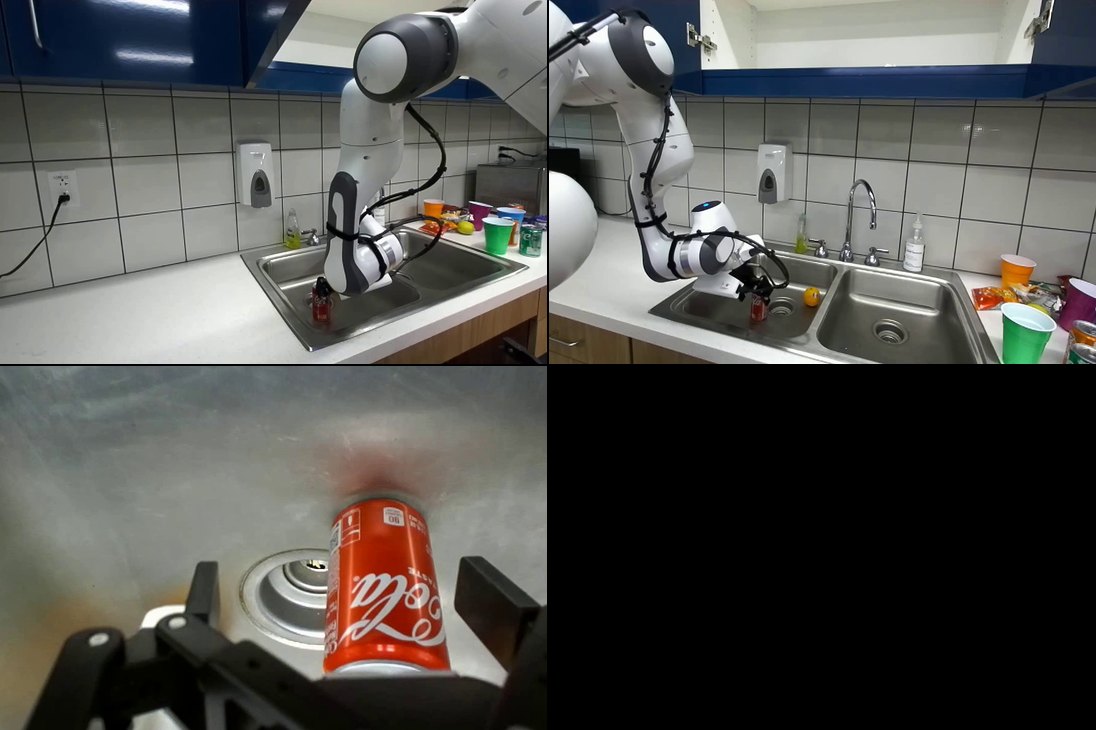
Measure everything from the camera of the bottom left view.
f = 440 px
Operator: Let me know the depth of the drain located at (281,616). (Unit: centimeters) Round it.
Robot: ~37 cm
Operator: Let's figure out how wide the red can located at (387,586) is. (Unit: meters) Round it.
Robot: ~0.05 m
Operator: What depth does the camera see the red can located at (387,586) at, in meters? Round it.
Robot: ~0.21 m
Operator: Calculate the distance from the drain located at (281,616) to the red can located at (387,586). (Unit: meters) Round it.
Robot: ~0.17 m
